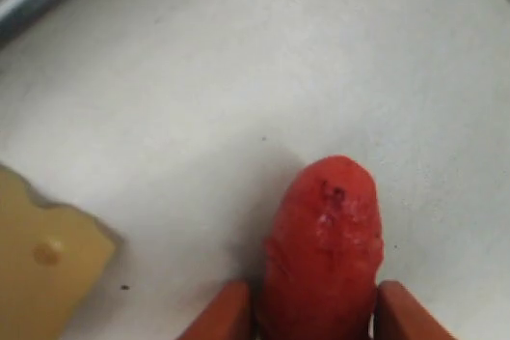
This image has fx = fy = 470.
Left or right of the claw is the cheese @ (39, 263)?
Left
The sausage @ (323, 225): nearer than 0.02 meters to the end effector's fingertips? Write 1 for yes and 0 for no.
0
